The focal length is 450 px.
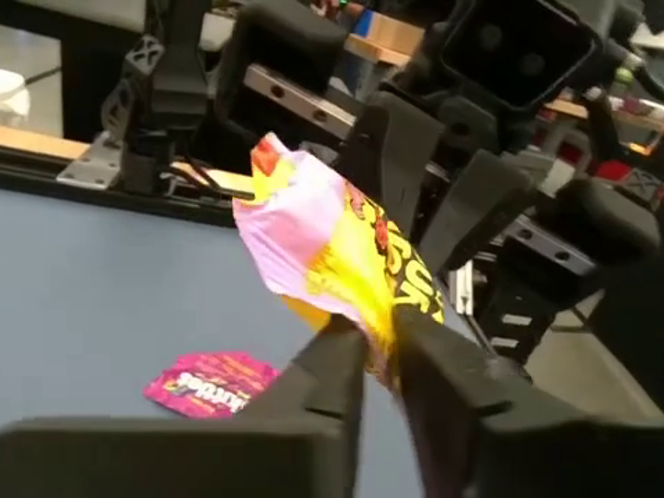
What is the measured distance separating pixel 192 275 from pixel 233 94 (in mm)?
266

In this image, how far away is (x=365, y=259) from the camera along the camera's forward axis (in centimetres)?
9.6

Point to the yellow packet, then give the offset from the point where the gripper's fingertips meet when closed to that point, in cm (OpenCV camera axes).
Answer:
(372, 321), offset (-0.3, -0.5, -1.8)

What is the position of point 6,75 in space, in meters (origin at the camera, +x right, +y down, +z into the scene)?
(-1.052, -0.560, 1.444)

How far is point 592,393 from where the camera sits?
184.3 cm

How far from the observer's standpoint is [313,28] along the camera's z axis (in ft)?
0.546

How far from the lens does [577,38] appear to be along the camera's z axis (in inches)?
5.88

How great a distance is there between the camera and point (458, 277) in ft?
1.693

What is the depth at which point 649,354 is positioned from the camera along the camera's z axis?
1996 mm

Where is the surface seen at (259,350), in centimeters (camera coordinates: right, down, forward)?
(-5.8, 8.2, 36.0)

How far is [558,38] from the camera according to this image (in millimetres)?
153

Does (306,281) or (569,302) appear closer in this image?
(306,281)

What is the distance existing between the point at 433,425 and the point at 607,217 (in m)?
0.138

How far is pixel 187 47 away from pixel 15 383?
1.072ft

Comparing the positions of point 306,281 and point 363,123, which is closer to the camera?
point 306,281

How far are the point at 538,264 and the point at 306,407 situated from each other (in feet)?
0.592

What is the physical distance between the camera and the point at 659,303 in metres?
2.002

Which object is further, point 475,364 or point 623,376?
point 623,376
